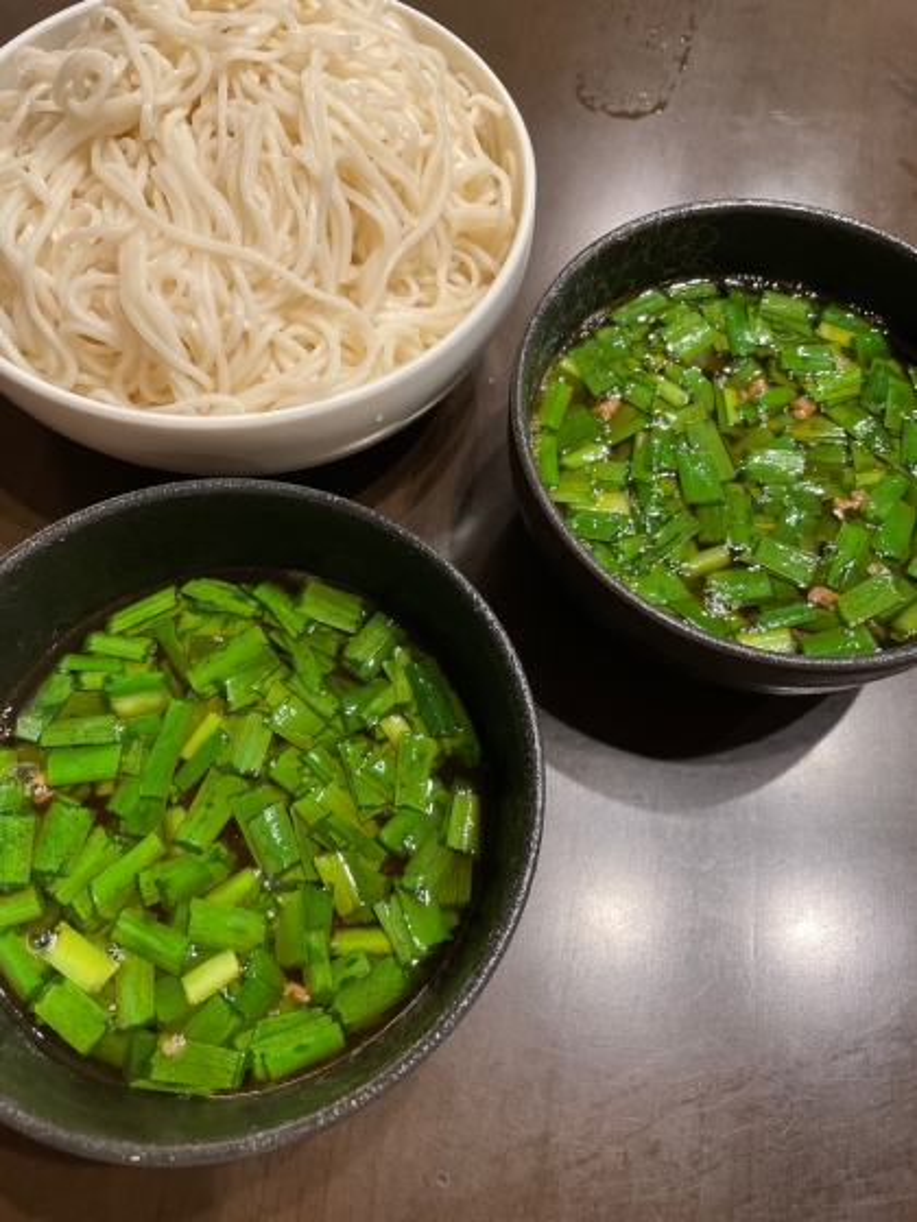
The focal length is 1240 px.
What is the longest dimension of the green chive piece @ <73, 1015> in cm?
1.8 cm
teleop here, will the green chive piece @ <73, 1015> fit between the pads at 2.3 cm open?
Yes
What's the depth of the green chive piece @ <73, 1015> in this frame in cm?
30.7 cm
